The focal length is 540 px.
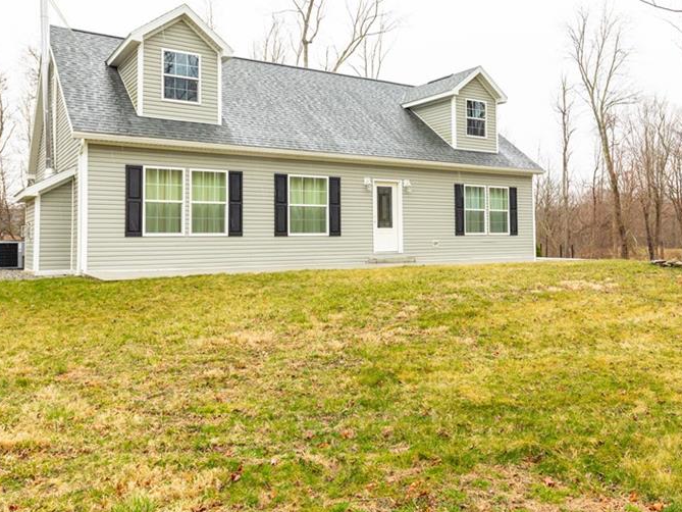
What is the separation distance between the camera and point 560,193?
1297 inches

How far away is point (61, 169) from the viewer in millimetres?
12660

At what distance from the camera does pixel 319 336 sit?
6472 millimetres

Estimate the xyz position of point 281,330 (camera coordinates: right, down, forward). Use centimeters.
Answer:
(-71, 91, 675)

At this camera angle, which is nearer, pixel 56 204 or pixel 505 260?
pixel 56 204

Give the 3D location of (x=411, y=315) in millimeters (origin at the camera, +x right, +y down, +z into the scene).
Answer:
(942, 781, 7138)

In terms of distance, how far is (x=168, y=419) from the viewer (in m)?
4.39

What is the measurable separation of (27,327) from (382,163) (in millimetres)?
8662

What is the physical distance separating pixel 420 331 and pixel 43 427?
3855 mm

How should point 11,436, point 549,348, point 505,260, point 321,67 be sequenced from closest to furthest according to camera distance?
point 11,436 → point 549,348 → point 505,260 → point 321,67

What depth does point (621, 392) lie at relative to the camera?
14.5ft

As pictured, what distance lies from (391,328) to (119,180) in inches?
271

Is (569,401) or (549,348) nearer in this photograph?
(569,401)

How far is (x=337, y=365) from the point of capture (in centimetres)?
548

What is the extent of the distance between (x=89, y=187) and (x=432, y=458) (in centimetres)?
913

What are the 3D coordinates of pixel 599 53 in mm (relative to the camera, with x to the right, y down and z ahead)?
(13088, -10222, 25850)

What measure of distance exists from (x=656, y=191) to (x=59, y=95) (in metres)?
28.4

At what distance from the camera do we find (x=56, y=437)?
13.5ft

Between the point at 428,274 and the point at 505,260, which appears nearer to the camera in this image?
the point at 428,274

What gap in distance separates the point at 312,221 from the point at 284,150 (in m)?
1.83

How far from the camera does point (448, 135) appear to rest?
15339 mm

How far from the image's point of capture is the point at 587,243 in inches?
1301

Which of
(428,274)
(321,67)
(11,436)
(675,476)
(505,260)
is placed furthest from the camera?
(321,67)
